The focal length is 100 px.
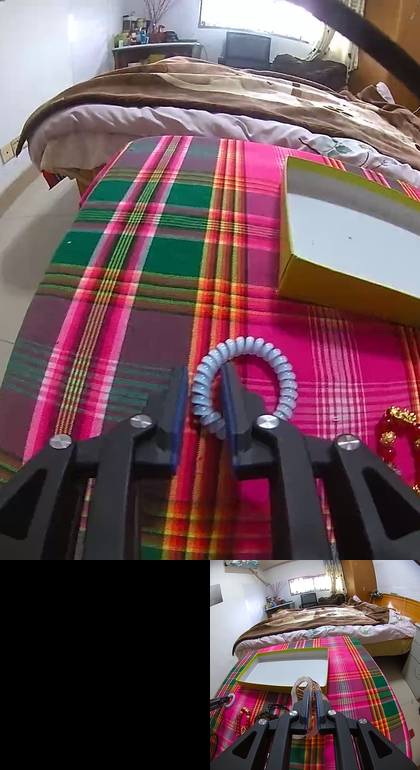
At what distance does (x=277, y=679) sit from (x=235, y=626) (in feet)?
5.717

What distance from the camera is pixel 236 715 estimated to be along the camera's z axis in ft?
0.578

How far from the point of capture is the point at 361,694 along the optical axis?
19.5 centimetres

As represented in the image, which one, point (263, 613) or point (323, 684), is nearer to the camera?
point (323, 684)

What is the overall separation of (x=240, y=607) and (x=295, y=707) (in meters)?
2.176

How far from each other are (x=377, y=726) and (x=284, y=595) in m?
3.160

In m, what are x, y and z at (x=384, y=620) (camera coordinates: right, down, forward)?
(0.671, -0.431, 0.710)

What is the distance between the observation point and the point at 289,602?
2165 mm

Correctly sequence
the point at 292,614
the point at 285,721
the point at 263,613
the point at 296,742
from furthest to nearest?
1. the point at 263,613
2. the point at 292,614
3. the point at 296,742
4. the point at 285,721

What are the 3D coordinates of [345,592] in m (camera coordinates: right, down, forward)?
(0.826, -1.933, 2.036)

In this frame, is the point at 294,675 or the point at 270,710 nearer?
the point at 270,710

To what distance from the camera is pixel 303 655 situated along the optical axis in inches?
12.68

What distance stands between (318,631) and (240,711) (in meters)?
0.645

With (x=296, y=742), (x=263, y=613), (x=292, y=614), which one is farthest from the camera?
(x=263, y=613)

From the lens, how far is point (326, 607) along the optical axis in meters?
1.604

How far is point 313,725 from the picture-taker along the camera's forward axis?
0.109m

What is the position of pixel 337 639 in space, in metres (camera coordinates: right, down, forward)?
(0.094, -0.107, 0.409)

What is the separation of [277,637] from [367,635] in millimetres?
665

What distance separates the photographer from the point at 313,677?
0.254 meters

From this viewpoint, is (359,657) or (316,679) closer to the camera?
(316,679)

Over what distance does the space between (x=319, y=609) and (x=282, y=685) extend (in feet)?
5.519

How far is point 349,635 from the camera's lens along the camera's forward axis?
63.8 cm

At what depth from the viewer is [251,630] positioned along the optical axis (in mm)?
804
